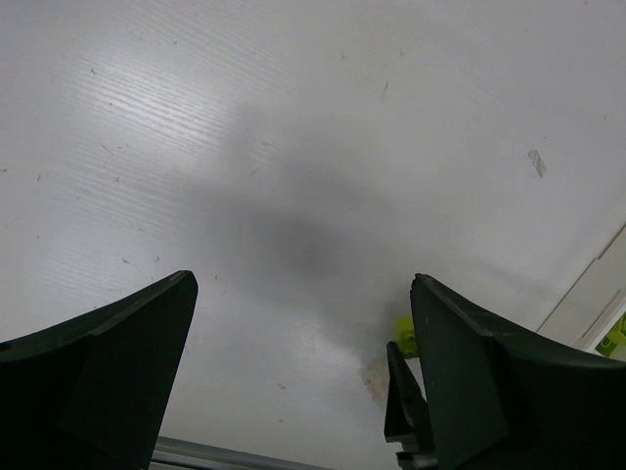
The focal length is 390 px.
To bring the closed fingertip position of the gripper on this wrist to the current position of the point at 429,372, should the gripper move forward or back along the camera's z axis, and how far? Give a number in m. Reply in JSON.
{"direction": "back", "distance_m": 0.028}

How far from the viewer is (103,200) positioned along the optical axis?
0.308m

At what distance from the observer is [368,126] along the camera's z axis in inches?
13.22

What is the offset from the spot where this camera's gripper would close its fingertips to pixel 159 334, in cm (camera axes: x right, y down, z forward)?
(-4.1, 1.3, -3.3)

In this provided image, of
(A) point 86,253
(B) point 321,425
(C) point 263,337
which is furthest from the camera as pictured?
(B) point 321,425

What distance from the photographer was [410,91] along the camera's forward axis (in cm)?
33.6

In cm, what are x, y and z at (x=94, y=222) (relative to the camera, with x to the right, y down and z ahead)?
(-17.8, -1.3, 31.1)

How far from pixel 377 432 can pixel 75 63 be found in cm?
44.4

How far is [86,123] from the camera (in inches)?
11.54

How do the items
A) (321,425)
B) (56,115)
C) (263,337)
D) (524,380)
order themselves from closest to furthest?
(524,380)
(56,115)
(263,337)
(321,425)

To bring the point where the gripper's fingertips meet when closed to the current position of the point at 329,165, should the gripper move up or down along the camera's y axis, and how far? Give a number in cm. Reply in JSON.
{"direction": "up", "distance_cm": 8.0}

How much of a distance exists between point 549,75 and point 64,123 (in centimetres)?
42.3

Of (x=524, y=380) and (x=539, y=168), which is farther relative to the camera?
(x=539, y=168)

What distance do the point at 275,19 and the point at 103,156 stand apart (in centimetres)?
17.4

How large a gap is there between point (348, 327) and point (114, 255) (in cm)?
22.3

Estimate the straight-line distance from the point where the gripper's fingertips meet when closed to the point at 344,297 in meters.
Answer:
0.228

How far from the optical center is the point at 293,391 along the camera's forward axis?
38.6cm

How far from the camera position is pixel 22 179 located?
29.4 cm

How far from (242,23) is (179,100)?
3.03 inches

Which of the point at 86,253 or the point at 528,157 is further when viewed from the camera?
the point at 528,157

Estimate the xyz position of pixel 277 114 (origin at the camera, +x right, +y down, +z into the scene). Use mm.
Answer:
(-30, -103, 319)

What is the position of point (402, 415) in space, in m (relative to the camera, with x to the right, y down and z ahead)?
(0.070, 0.139, 0.301)

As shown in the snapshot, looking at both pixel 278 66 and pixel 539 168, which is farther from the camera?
pixel 539 168

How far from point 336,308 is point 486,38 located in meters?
0.280

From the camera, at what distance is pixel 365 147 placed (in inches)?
13.39

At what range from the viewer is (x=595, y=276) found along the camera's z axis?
408 mm

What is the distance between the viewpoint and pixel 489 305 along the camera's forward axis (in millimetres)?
407
